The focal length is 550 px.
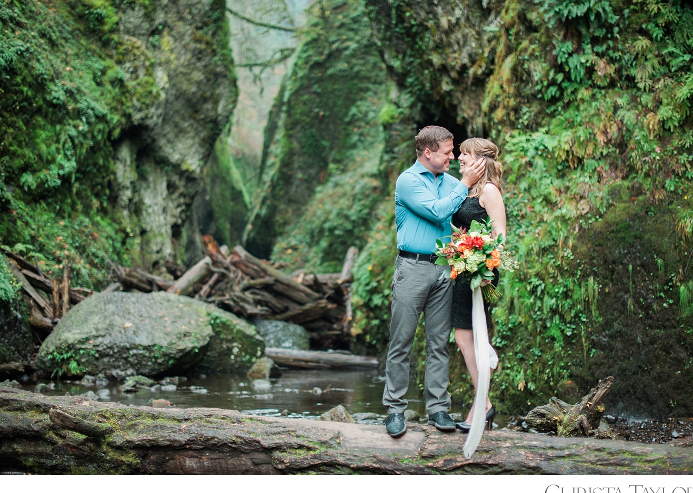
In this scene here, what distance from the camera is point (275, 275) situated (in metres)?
14.3

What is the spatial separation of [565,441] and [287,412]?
3.89m

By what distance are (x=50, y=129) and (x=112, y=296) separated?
177 inches

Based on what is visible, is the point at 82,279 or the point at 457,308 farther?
the point at 82,279

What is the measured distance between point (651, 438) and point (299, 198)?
1871cm

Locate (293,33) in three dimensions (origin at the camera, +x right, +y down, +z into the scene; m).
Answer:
(-2.41, -9.78, 25.17)

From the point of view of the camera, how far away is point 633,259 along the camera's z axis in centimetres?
660

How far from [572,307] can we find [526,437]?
3.08 m

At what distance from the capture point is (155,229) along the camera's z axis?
1639 centimetres

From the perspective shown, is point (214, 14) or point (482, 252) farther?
point (214, 14)

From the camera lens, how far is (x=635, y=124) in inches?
286

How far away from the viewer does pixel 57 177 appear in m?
12.1

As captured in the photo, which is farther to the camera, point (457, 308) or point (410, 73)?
point (410, 73)

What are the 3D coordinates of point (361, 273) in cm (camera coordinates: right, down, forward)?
(33, 58, 1179)

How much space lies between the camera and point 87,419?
440 centimetres

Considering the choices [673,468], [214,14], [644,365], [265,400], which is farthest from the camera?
[214,14]

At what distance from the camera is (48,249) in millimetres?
11557

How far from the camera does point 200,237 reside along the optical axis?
24.6 meters

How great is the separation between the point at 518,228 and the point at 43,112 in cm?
1016

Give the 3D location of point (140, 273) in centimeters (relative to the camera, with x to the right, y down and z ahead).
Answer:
(-479, 62, 1280)

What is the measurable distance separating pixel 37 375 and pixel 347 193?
13369mm

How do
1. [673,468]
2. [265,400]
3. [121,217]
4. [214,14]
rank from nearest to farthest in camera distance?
[673,468], [265,400], [121,217], [214,14]

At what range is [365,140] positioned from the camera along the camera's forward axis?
21.8m
